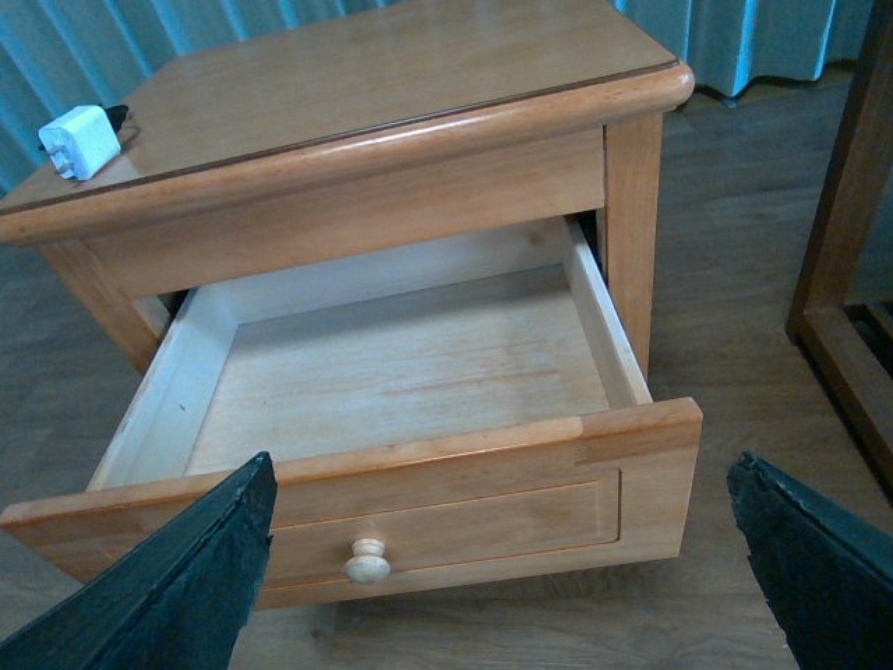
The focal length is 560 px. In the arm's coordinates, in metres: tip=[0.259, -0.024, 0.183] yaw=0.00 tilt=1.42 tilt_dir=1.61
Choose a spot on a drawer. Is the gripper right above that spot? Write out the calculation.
Drawer: at (444, 398)
Where the gripper would land: below the image
Error right in the image ~ -0.064 m
Error up in the image ~ 0.250 m
Image right, in the arm's axes = (cos(yaw), sin(yaw)) = (cos(0.00), sin(0.00)) = (1.000, 0.000)
Image up, in the arm's axes = (-sin(yaw), cos(yaw)) = (0.000, 1.000)
Move = error right * image right + error up * image up = -0.064 * (1.000, 0.000) + 0.250 * (0.000, 1.000) = (-0.064, 0.250) m
Goal = tip + move = (0.259, -0.024) + (-0.064, 0.250) = (0.195, 0.226) m
Length of the move = sqrt((-0.064)**2 + 0.250**2) = 0.258 m
Lined up (within 0.02 m)? 0.258 >= 0.02, so no
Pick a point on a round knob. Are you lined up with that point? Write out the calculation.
Round knob: at (367, 568)
Where the gripper would land: below the image
Error right in the image ~ -0.097 m
Error up in the image ~ 0.093 m
Image right, in the arm's axes = (cos(yaw), sin(yaw)) = (cos(0.00), sin(0.00)) = (1.000, 0.000)
Image up, in the arm's axes = (-sin(yaw), cos(yaw)) = (0.000, 1.000)
Move = error right * image right + error up * image up = -0.097 * (1.000, 0.000) + 0.093 * (0.000, 1.000) = (-0.097, 0.093) m
Goal = tip + move = (0.259, -0.024) + (-0.097, 0.093) = (0.162, 0.069) m
Length of the move = sqrt((-0.097)**2 + 0.093**2) = 0.134 m
Lined up (within 0.02 m)? 0.134 >= 0.02, so no
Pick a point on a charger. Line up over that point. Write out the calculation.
Charger: at (78, 140)
Where the gripper would land: below the image
Error right in the image ~ -0.277 m
Error up in the image ~ 0.323 m
Image right, in the arm's axes = (cos(yaw), sin(yaw)) = (cos(0.00), sin(0.00)) = (1.000, 0.000)
Image up, in the arm's axes = (-sin(yaw), cos(yaw)) = (0.000, 1.000)
Move = error right * image right + error up * image up = -0.277 * (1.000, 0.000) + 0.323 * (0.000, 1.000) = (-0.277, 0.323) m
Goal = tip + move = (0.259, -0.024) + (-0.277, 0.323) = (-0.018, 0.299) m
Length of the move = sqrt((-0.277)**2 + 0.323**2) = 0.426 m
Lined up already (within 0.02 m)? 0.426 >= 0.02, so no
